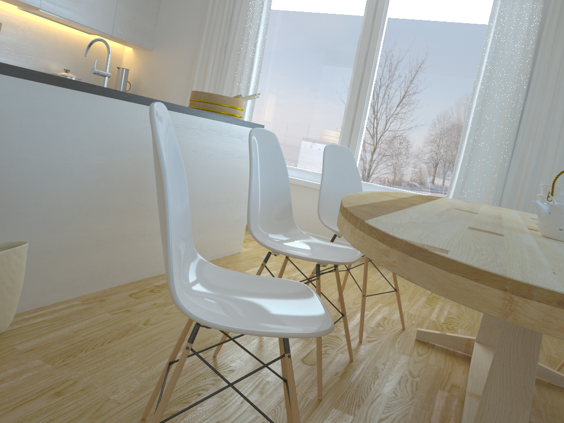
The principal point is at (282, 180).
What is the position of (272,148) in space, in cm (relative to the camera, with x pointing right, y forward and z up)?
(-4, 210, 14)

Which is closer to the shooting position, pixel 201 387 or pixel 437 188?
pixel 201 387

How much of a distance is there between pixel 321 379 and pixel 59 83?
1.48m

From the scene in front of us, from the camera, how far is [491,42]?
380cm

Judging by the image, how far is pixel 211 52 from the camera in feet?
15.8

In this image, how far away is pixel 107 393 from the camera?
1506mm

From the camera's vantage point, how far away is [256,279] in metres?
1.38

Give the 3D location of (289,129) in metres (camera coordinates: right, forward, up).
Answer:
(0.08, 4.67, 0.49)

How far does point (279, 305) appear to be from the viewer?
1240 millimetres

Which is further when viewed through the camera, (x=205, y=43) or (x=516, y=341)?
(x=205, y=43)

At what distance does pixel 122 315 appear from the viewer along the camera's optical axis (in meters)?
2.10

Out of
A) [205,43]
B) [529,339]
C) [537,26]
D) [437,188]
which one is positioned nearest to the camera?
[529,339]

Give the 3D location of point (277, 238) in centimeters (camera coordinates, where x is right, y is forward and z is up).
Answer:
(-2, 203, -24)

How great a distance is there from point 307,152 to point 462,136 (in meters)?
1.39

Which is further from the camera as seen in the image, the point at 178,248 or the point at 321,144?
the point at 321,144

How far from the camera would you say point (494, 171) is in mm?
3744

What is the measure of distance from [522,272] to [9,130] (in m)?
1.70

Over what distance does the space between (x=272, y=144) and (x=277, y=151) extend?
5cm

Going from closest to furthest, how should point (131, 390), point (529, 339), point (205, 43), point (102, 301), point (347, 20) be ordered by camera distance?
point (529, 339)
point (131, 390)
point (102, 301)
point (347, 20)
point (205, 43)

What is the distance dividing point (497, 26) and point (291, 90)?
184 cm

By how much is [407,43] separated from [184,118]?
241 cm

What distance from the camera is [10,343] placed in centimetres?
169

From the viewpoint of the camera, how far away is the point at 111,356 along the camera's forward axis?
1.74 meters
